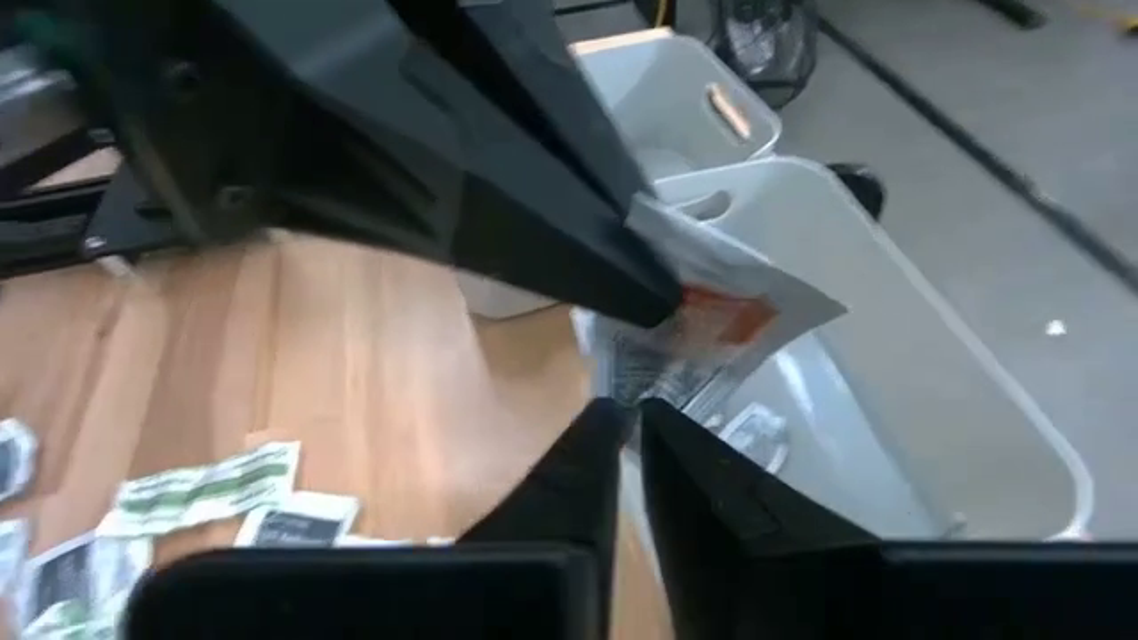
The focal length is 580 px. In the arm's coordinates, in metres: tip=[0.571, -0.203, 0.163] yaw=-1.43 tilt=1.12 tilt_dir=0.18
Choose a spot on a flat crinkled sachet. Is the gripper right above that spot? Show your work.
Flat crinkled sachet: at (721, 320)
Going straight down, the gripper lands at: (635, 417)
Offset right in the picture ≈ 0.015 m
Offset up in the picture ≈ 0.004 m
Picture right, in the arm's axes = (cos(yaw), sin(yaw)) = (cos(-1.43), sin(-1.43)) = (0.140, -0.990)
Picture up, in the arm's axes = (-sin(yaw), cos(yaw)) = (0.990, 0.140)
Move = offset right × picture right + offset up × picture up = 0.015 × (0.140, -0.990) + 0.004 × (0.990, 0.140) = (0.006, -0.014) m
Goal = tip + move = (0.571, -0.203) + (0.006, -0.014) = (0.577, -0.217) m
Distance to move = √(0.006² + (-0.014)²) = 0.015 m
Lined up (within 0.02 m)? 0.015 < 0.02, so yes
